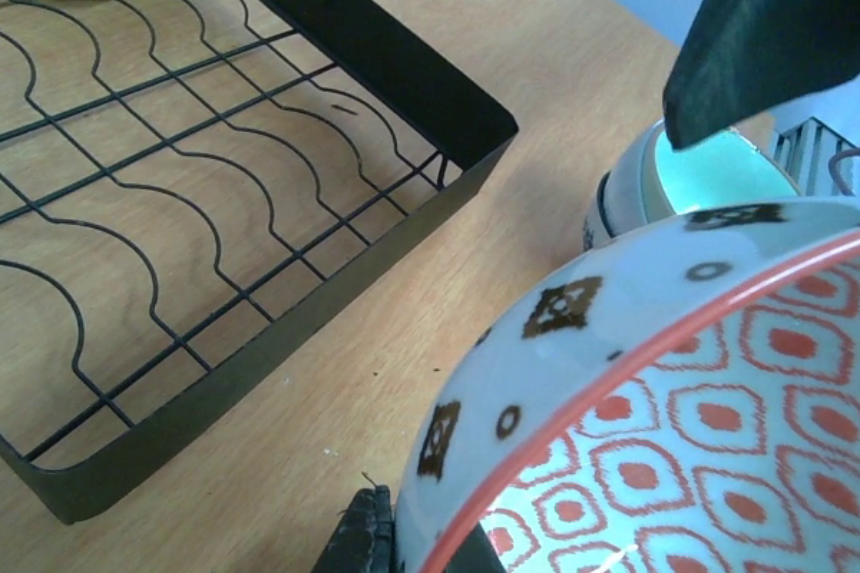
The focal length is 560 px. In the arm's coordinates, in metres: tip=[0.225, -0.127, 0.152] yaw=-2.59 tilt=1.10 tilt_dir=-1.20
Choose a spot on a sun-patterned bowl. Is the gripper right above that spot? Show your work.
Sun-patterned bowl: at (654, 430)
Spot straight below the gripper: (409, 521)
Gap right in the image ≈ 0.057 m
Gap up in the image ≈ 0.026 m
Image right, in the arm's axes = (cos(yaw), sin(yaw)) = (cos(-2.59), sin(-2.59)) = (-0.852, -0.524)
Image up, in the arm's axes = (-sin(yaw), cos(yaw)) = (0.524, -0.852)
Move = gap right × image right + gap up × image up = 0.057 × (-0.852, -0.524) + 0.026 × (0.524, -0.852) = (-0.035, -0.052) m
Target = tip + move = (0.225, -0.127) + (-0.035, -0.052) = (0.190, -0.179) m
Distance to move = √((-0.035)² + (-0.052)²) = 0.063 m
Lined up (within 0.02 m)? 0.063 ≥ 0.02, so no
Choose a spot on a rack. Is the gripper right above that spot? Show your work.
Rack: at (191, 165)
Spot straight below the gripper: (409, 521)
Gap right in the image ≈ -0.079 m
Gap up in the image ≈ 0.211 m
Image right, in the arm's axes = (cos(yaw), sin(yaw)) = (cos(-2.59), sin(-2.59)) = (-0.852, -0.524)
Image up, in the arm's axes = (-sin(yaw), cos(yaw)) = (0.524, -0.852)
Move = gap right × image right + gap up × image up = -0.079 × (-0.852, -0.524) + 0.211 × (0.524, -0.852) = (0.178, -0.138) m
Target = tip + move = (0.225, -0.127) + (0.178, -0.138) = (0.403, -0.265) m
Distance to move = √(0.178² + (-0.138)²) = 0.225 m
Lined up (within 0.02 m)? 0.225 ≥ 0.02, so no
